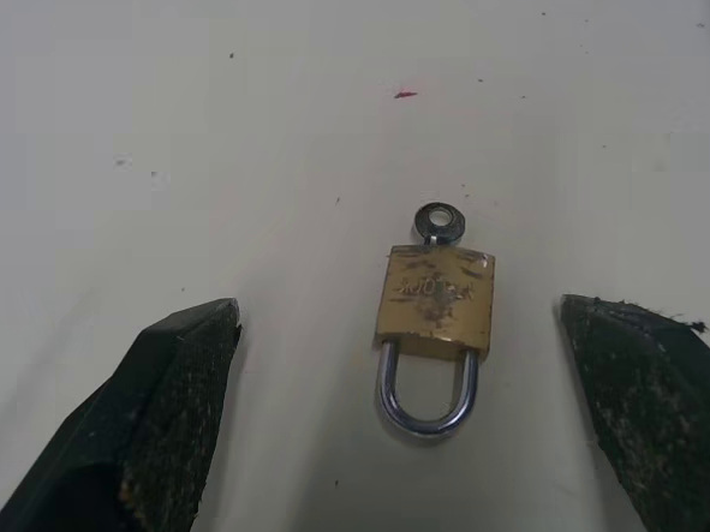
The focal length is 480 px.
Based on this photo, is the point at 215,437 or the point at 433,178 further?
the point at 433,178

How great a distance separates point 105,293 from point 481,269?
8.9 centimetres

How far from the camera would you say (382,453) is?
0.092 meters

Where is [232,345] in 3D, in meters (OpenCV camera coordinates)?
(-0.025, 0.016, 0.099)

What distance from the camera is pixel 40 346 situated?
0.363ft

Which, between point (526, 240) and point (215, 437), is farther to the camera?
point (526, 240)

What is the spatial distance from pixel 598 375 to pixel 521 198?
51 mm

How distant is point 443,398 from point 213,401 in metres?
0.045

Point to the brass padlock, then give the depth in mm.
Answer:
[435,305], 96 mm

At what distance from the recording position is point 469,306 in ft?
0.315

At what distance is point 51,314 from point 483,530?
0.352 feet

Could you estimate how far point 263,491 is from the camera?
9.0cm

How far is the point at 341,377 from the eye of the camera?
3.95 inches

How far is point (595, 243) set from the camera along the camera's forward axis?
11.2 centimetres

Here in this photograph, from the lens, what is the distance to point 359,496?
88mm

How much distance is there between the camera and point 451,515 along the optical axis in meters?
0.085

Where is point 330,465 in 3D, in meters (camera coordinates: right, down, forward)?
(-0.005, 0.038, 0.091)
